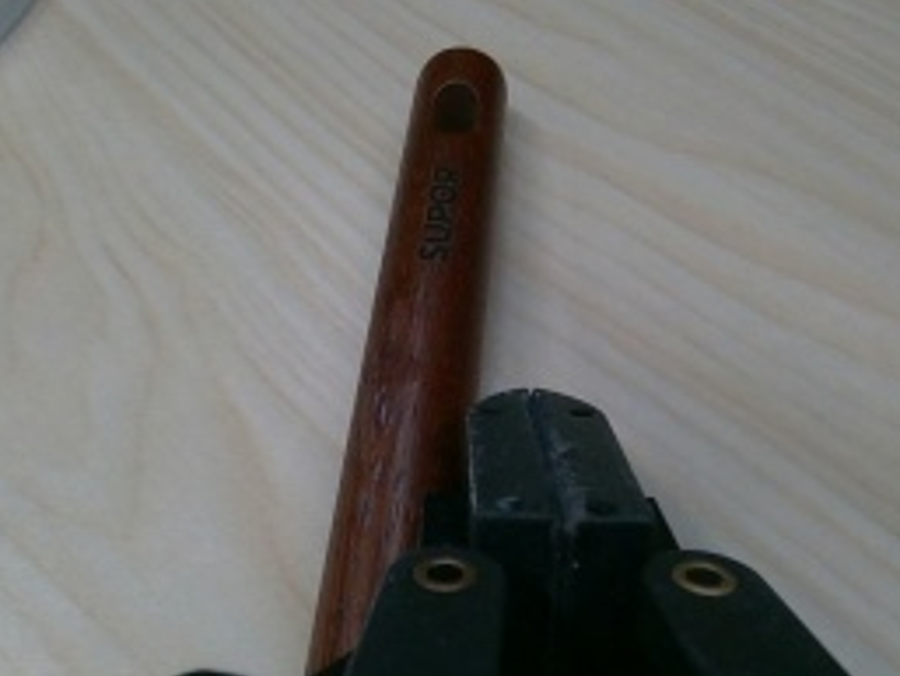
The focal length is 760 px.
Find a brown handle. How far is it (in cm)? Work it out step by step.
Location: (421, 352)
Edges: (366, 356), (476, 376)
Size in pixels = sqrt((476 - 366)^2 + (376 - 356)^2) = 112 px
Actual size ≈ 1.5 cm
Distance from the camera = focal length * actual size / size in pixels = 760 * 1.5 / 112 = 10.2 cm
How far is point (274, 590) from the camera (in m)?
0.111
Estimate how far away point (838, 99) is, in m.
0.165
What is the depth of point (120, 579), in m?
0.112
